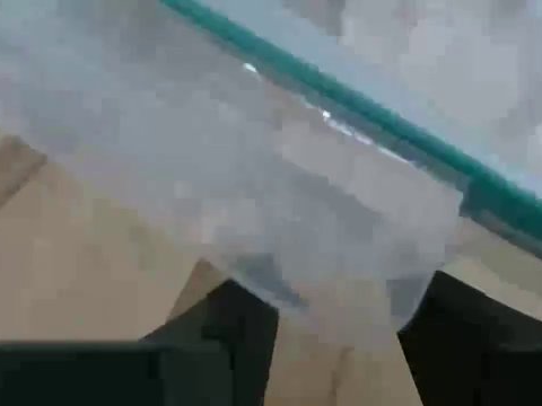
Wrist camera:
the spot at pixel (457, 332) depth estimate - 6 cm.
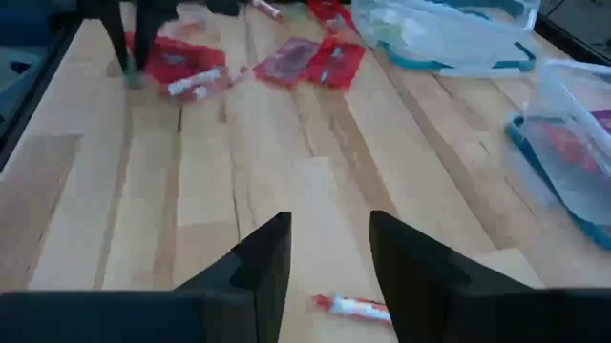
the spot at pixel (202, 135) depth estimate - 30 cm.
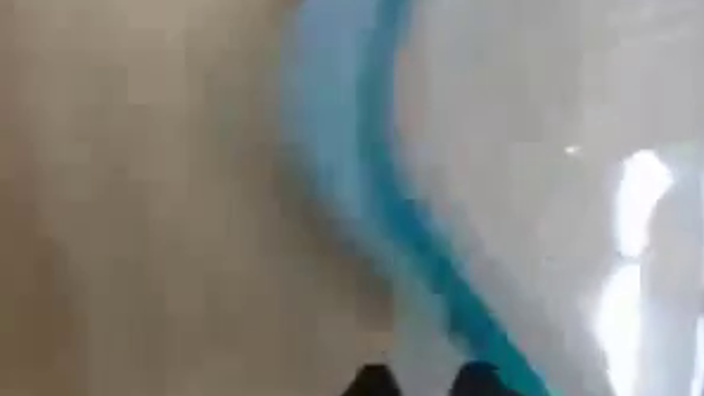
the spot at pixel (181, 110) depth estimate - 9 cm.
